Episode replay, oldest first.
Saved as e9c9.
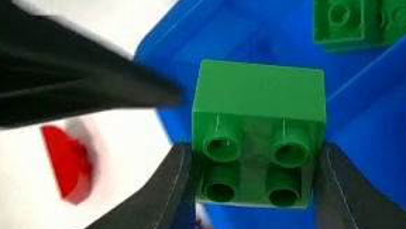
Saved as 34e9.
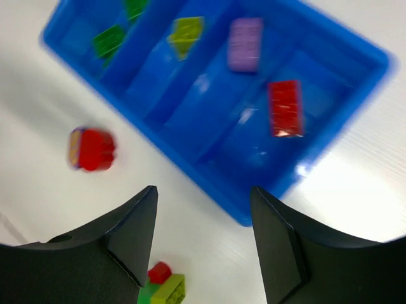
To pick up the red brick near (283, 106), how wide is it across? approx. 35 mm
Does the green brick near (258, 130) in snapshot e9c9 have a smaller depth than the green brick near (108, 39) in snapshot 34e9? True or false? true
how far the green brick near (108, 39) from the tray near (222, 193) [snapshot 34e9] approx. 272 mm
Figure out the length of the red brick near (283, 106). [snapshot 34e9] approx. 64 mm
